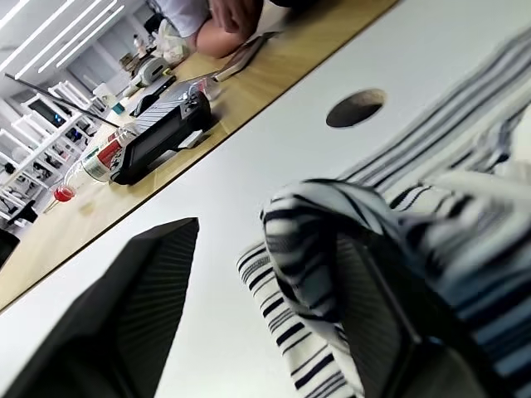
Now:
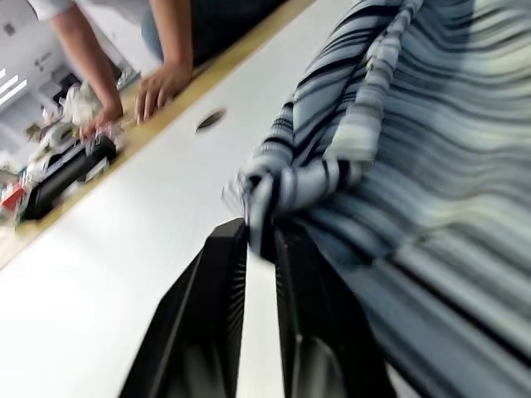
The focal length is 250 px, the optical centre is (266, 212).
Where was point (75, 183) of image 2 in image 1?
[170, 151]
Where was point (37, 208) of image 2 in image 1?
[132, 169]
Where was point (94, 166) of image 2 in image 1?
[190, 134]
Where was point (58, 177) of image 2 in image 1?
[153, 137]
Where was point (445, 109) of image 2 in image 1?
out of view
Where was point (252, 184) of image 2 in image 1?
moved
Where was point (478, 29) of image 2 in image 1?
out of view
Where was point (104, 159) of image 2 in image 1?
[200, 126]
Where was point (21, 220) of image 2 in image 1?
[117, 180]
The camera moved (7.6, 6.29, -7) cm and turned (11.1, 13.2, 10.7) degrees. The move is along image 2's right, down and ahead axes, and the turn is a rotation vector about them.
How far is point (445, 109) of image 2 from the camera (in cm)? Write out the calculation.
Match in image 1: out of view, so can't triangulate
Depth by eye ≈ 12.6 cm
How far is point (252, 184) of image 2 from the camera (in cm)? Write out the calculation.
Match in image 1: it moved, so can't triangulate
Depth by eye ≈ 9.6 cm
